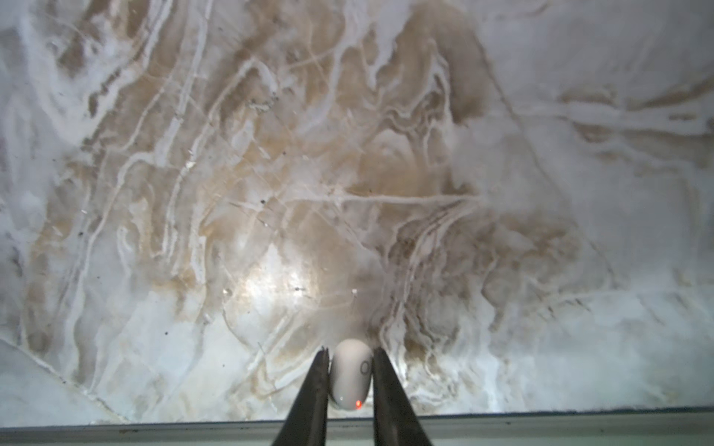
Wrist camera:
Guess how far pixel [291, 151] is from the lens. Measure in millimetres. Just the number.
107

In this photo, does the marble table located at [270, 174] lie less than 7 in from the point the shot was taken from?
Yes

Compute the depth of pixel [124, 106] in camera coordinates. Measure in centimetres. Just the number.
11.0

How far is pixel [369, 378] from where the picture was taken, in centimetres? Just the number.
9.5

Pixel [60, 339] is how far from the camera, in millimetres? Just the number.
137

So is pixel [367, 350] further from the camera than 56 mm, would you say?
Yes

